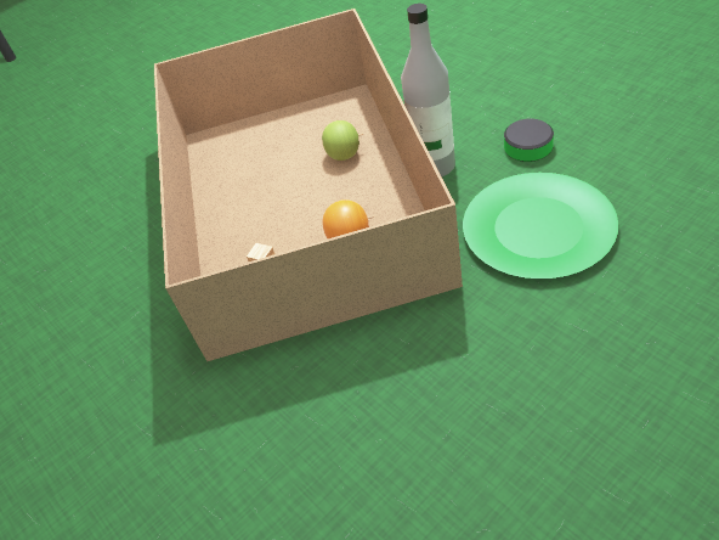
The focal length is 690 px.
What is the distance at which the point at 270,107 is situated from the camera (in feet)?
4.732

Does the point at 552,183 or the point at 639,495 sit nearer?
the point at 639,495

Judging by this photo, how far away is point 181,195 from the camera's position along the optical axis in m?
1.194

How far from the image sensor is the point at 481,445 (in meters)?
0.877

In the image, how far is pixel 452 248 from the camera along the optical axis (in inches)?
38.92

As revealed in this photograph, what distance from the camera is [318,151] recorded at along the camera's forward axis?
1330mm

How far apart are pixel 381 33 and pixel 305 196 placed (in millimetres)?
554

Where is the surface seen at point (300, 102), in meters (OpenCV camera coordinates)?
(-0.123, -0.350, 1.451)

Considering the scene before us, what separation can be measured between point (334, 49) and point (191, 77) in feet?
0.945

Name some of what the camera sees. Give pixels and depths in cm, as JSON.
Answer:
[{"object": "plate", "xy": [541, 225], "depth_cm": 110.5}, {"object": "bottle", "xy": [428, 91], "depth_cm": 109.6}, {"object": "can", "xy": [528, 140], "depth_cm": 120.0}]

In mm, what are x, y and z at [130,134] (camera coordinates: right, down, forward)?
(-491, -290, 1483)

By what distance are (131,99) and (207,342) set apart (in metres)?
0.814

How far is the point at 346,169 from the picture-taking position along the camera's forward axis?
1279 millimetres

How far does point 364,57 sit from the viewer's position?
136.3 cm

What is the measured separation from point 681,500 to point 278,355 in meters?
0.553

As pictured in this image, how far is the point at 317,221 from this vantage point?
1198mm
